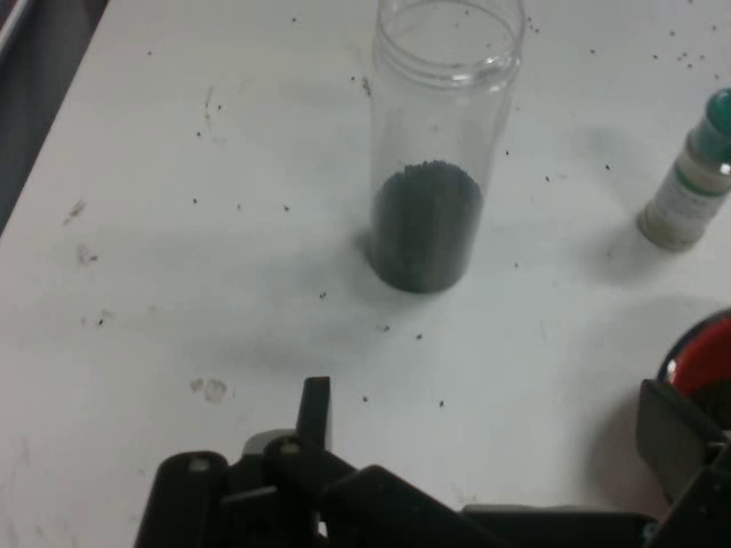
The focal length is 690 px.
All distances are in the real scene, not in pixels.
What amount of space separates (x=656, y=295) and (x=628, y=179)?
90 millimetres

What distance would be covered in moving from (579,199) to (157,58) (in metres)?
0.328

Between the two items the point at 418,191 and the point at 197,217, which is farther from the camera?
the point at 197,217

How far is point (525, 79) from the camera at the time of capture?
1.701 ft

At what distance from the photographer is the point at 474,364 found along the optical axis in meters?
0.397

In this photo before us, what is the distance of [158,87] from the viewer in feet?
1.683

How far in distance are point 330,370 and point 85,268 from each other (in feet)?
0.553

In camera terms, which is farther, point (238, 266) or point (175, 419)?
point (238, 266)

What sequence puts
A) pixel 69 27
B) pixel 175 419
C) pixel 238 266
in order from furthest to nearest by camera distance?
pixel 69 27
pixel 238 266
pixel 175 419

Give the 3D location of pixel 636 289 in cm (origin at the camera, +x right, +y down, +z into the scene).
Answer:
(16.5, 0.9, 42.4)

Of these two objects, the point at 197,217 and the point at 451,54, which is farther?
the point at 197,217

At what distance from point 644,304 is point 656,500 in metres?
0.117

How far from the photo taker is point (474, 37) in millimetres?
285

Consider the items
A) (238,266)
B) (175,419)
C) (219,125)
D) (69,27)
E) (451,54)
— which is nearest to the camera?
(451,54)

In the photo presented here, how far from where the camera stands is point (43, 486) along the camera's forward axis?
14.24 inches

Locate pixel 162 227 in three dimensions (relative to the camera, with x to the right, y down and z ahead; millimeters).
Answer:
(-131, -30, 448)

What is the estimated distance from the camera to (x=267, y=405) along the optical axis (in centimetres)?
38.4

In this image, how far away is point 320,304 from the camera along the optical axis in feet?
1.372

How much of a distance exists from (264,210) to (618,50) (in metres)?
0.301

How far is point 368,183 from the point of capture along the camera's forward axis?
467 millimetres

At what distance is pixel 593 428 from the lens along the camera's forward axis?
37.7 centimetres

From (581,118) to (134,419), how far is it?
0.360 m

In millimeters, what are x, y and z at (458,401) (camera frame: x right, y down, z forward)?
(52, 71, 386)
